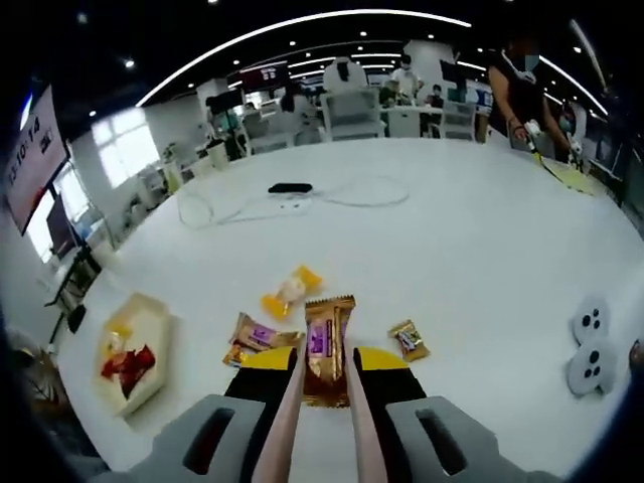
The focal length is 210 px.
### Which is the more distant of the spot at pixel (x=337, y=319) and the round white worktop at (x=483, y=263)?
The round white worktop at (x=483, y=263)

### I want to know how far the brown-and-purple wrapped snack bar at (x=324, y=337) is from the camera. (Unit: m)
0.125 m

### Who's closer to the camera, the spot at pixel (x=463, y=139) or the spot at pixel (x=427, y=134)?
The spot at pixel (x=463, y=139)

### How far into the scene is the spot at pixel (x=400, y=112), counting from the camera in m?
2.011 m

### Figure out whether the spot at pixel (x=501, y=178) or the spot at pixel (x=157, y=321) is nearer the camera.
The spot at pixel (x=157, y=321)

